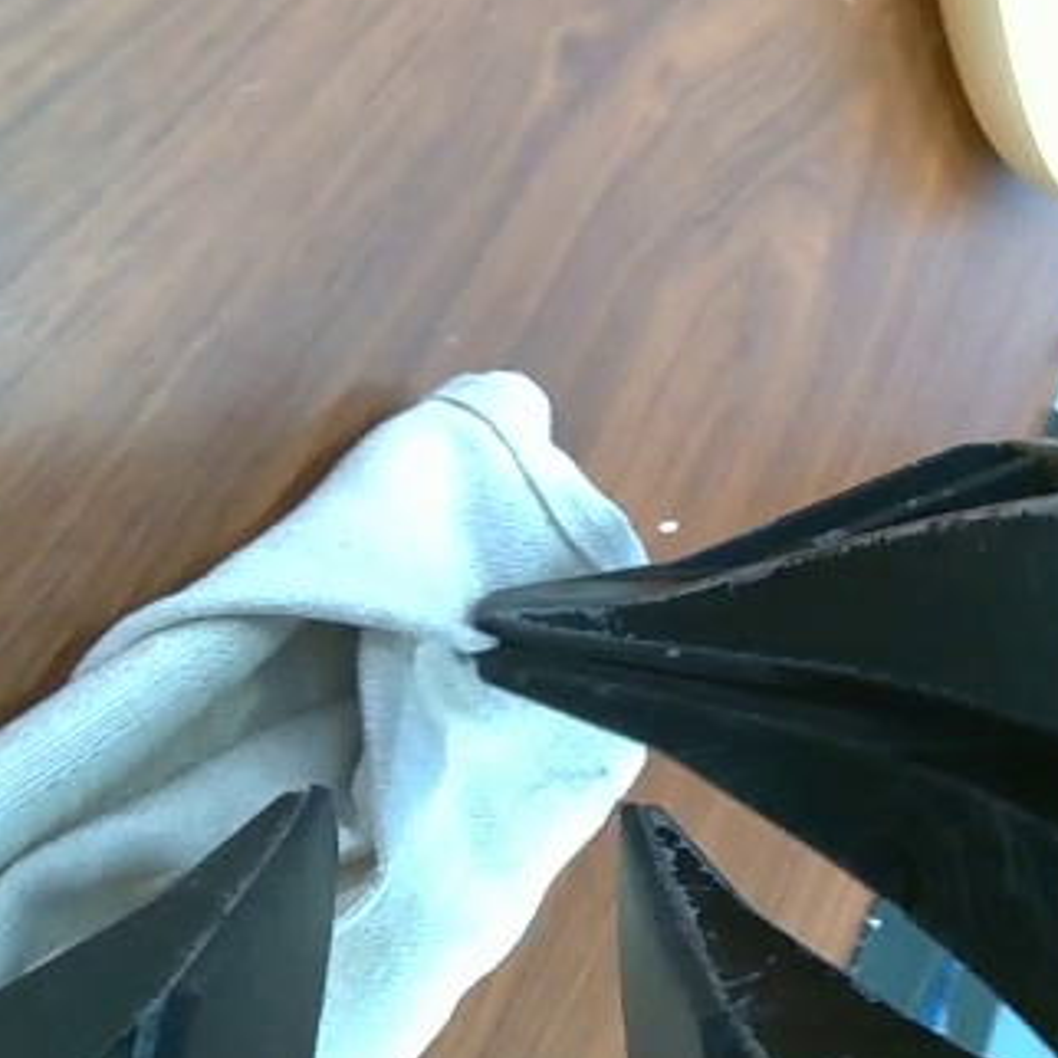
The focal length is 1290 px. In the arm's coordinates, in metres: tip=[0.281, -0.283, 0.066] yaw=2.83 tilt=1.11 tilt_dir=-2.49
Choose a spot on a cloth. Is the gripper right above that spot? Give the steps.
Cloth: pixel (313, 662)
Where the gripper would land: (472, 826)
Gap right in the image ≈ 0.016 m, ignoring height (the point only appears left of the landing spot because of the viewpoint)
Gap up in the image ≈ 0.017 m
Image right, in the arm's axes = (cos(yaw), sin(yaw)) = (cos(2.83), sin(2.83)) = (-0.952, 0.307)
Image up, in the arm's axes = (-sin(yaw), cos(yaw)) = (-0.307, -0.952)
Move = gap right × image right + gap up × image up = 0.016 × (-0.952, 0.307) + 0.017 × (-0.307, -0.952) = (-0.020, -0.011) m
Goal = tip + move = (0.281, -0.283) + (-0.020, -0.011) = (0.261, -0.294) m
Length of the move = √((-0.020)² + (-0.011)²) = 0.023 m
Lined up (within 0.02 m)? 0.023 ≥ 0.02, so no
